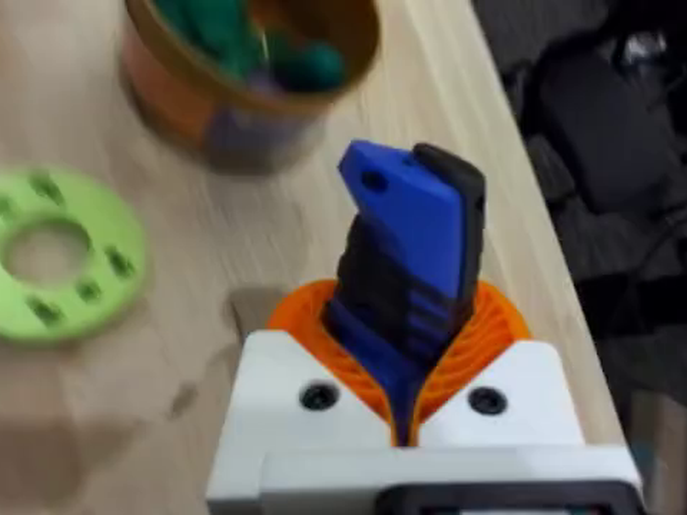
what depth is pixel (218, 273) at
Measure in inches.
12.7 inches
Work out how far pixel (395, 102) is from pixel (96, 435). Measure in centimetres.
30.9 centimetres
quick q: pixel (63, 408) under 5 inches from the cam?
no
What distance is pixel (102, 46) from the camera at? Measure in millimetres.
316 millimetres
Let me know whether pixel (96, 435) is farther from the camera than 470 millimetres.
no
